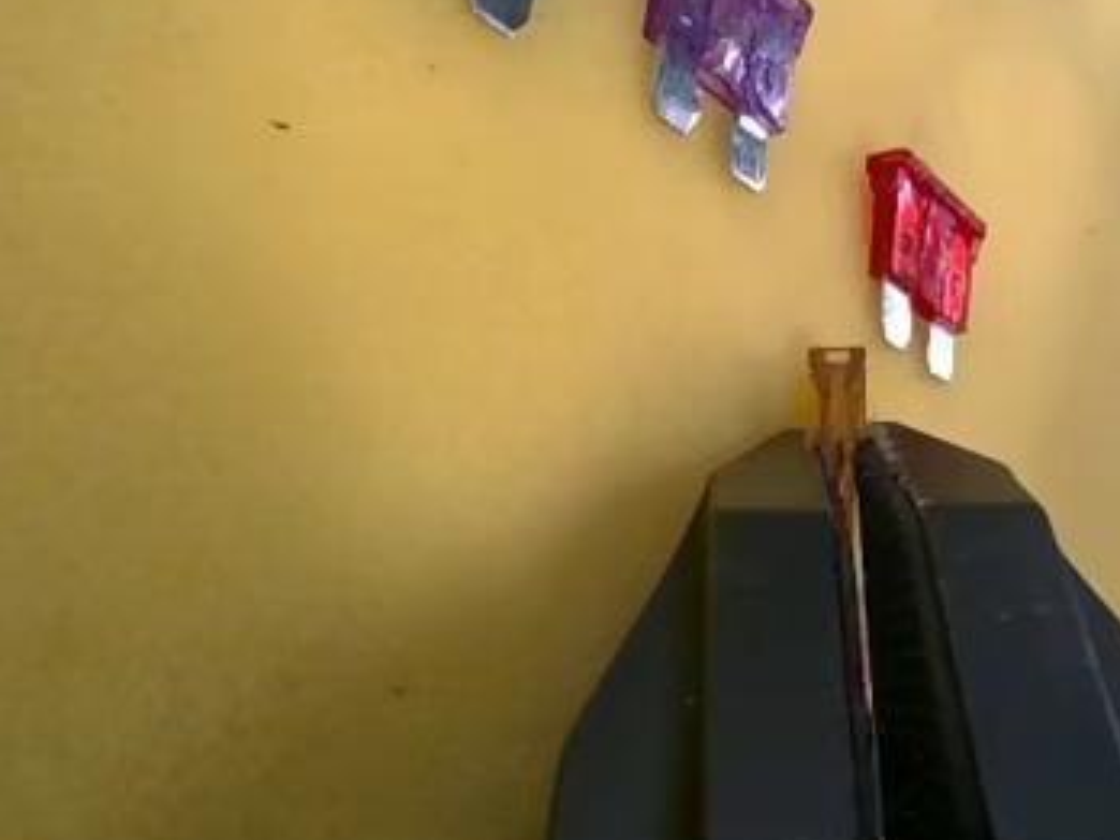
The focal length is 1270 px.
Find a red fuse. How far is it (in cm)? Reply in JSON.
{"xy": [922, 226], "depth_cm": 13.3}
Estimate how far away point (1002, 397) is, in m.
0.149
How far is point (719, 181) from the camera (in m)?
0.109
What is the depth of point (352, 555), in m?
0.070
